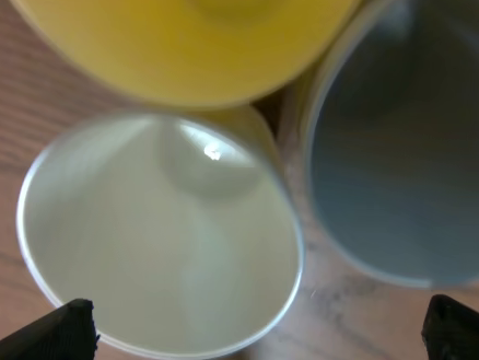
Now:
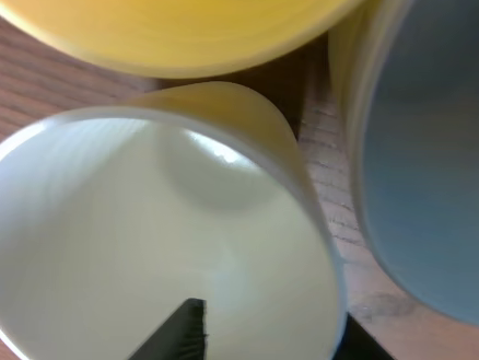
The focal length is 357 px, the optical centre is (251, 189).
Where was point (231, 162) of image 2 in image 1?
[218, 161]
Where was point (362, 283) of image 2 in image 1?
[330, 267]
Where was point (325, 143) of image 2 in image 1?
[297, 146]
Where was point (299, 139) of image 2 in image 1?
[275, 142]
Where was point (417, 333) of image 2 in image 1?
[377, 310]
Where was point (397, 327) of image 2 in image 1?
[360, 306]
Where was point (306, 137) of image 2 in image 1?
[282, 141]
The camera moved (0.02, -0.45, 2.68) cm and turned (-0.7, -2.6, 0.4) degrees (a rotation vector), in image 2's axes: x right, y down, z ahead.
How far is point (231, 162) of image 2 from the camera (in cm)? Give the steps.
Same point in image 1: (218, 161)
Lens distortion: small
Without the rotation = (218, 161) rotated by (0.7, 2.6, -0.4) degrees = (234, 157)
Parallax in y = 157 - 162 = -5 px, too small to triangulate
Estimated depth ~ 14.5 cm
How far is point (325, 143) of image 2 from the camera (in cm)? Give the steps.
Same point in image 1: (297, 146)
Lens distortion: small
Without the rotation = (297, 146) rotated by (0.7, 2.6, -0.4) degrees = (313, 141)
Parallax in x = 313 - 325 = -12 px
Pixels from centre = 313 - 251 = 62 px
Depth = (focal length * move right - pixels from centre * move ahead) / parallax = (357 * 0.02 - 62 * 2.68) / (-12) = (7.14 - 166.16) / (-12) = -159.02 / (-12) = 13.3 cm
